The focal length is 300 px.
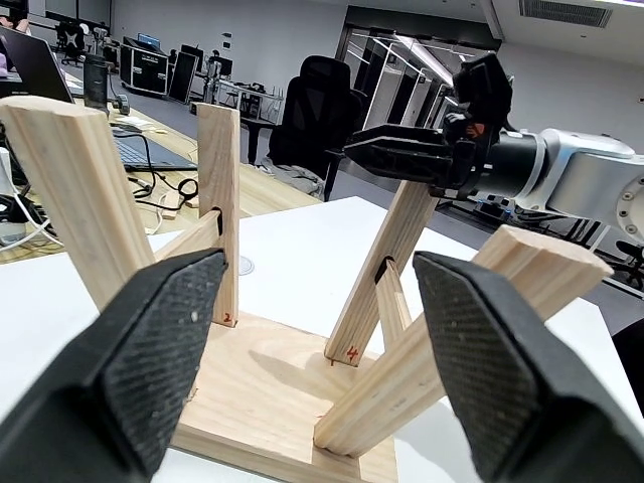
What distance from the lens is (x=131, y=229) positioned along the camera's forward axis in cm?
12.6

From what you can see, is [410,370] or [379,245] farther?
[379,245]

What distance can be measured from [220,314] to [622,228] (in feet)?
1.129

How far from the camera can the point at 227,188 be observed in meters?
0.220

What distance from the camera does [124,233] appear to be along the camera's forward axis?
12.3 cm

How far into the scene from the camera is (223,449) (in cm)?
22.1

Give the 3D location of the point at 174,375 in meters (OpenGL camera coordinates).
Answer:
(-0.033, -0.028, -0.069)

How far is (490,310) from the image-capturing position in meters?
0.061

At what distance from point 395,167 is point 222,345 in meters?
0.222

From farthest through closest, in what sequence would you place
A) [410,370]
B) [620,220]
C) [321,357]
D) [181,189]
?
[181,189] → [321,357] → [620,220] → [410,370]

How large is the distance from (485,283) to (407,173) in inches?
6.93

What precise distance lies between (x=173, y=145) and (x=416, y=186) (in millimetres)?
998

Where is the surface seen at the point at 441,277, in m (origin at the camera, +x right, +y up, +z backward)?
(0.032, -0.007, -0.081)

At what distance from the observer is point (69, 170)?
0.103 m

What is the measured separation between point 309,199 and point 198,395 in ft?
2.333

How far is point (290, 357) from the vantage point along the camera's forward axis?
0.302 meters

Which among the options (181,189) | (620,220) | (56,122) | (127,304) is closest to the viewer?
(127,304)

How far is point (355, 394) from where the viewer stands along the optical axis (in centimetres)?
18.7

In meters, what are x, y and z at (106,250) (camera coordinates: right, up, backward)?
(-0.087, 0.000, -0.125)

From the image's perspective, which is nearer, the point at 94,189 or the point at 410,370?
the point at 94,189

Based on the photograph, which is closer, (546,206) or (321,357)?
(546,206)

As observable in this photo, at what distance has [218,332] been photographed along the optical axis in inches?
11.84

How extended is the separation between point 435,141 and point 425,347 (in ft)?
0.534
